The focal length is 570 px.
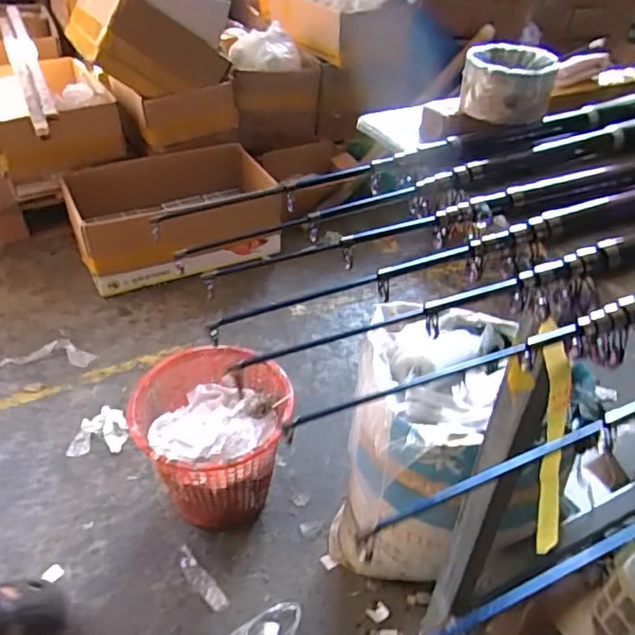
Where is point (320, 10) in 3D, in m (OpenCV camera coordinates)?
(0.008, -1.032, 1.926)

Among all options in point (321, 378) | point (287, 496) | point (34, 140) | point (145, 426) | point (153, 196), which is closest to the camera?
point (145, 426)

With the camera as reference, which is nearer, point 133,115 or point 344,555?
point 344,555

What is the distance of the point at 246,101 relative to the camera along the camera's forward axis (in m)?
1.809

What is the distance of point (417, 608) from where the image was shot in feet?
3.248

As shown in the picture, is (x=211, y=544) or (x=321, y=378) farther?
(x=321, y=378)

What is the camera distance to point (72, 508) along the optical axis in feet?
3.689

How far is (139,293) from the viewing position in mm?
1652

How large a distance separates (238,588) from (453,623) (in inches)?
15.66

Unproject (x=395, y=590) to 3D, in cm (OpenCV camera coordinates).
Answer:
(13.9, 48.2, 101.3)

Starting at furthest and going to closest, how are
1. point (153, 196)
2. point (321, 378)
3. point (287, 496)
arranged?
point (153, 196) > point (321, 378) > point (287, 496)

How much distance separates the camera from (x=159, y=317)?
5.264ft

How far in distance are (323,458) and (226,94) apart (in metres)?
1.153

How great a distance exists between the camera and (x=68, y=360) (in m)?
1.435

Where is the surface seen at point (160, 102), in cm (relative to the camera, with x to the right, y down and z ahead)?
(-46.9, -64.1, 171.1)

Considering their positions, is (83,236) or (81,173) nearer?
(83,236)

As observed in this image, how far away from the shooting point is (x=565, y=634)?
872 millimetres

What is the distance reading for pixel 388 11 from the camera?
6.234 ft

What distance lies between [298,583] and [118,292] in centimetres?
99.3

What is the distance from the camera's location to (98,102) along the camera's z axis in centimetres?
171.8

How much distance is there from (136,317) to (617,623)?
4.142 feet

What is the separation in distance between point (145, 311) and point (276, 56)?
933 millimetres

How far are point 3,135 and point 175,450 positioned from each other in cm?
113.3
